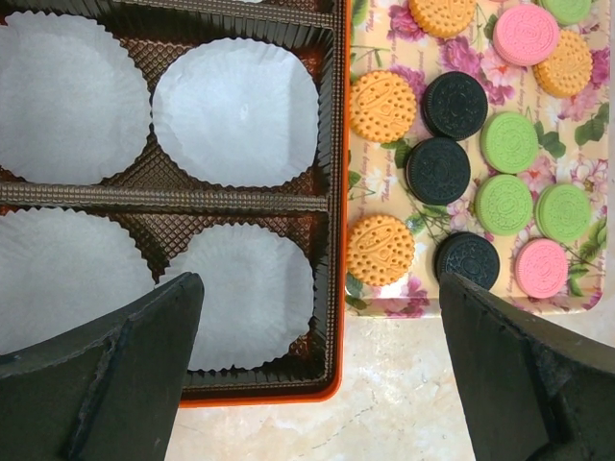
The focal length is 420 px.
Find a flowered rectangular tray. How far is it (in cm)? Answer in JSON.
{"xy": [410, 293], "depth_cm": 29.2}
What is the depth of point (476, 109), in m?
0.286
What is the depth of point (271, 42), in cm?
25.5
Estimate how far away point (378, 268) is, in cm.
27.5
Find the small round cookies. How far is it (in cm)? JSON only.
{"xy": [435, 171], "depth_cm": 28.0}
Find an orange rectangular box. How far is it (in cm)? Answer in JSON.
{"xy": [270, 396], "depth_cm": 22.3}
